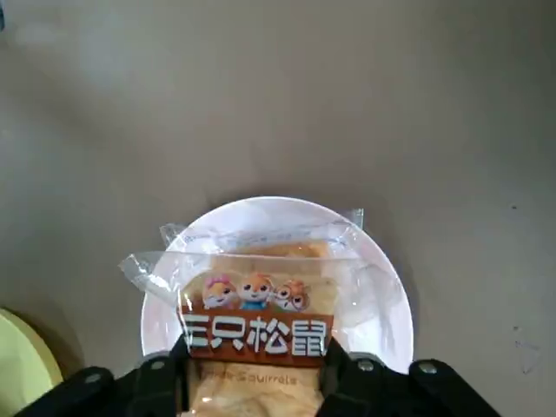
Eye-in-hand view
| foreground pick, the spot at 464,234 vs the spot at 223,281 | the spot at 223,281 |
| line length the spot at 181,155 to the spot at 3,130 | 160 mm |
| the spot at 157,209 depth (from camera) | 260 mm |
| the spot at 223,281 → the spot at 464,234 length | 175 mm |
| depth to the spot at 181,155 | 259 mm |
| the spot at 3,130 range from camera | 281 mm |
